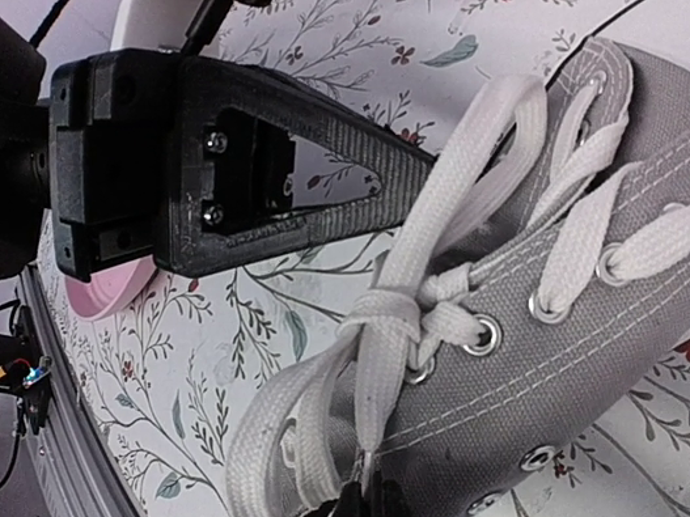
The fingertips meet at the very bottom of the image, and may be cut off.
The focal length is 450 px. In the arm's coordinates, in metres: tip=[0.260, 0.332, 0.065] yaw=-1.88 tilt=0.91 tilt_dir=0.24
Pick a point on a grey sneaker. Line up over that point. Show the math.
Grey sneaker: at (540, 282)
Going straight down, the gripper lands at: (468, 464)
Error right in the image: about 0.041 m
Error up in the image: about 0.045 m
Image right, in the arm's axes = (cos(yaw), sin(yaw)) = (cos(-1.88), sin(-1.88)) = (-0.304, -0.953)
Image up, in the arm's axes = (-sin(yaw), cos(yaw)) = (0.953, -0.304)
Move = error right * image right + error up * image up = 0.041 * (-0.304, -0.953) + 0.045 * (0.953, -0.304) = (0.030, -0.053) m
Goal = tip + move = (0.260, 0.332) + (0.030, -0.053) = (0.290, 0.279) m
Distance to move = sqrt(0.030^2 + (-0.053)^2) = 0.061 m
Lined up before moving (within 0.02 m)? 0.061 >= 0.02, so no
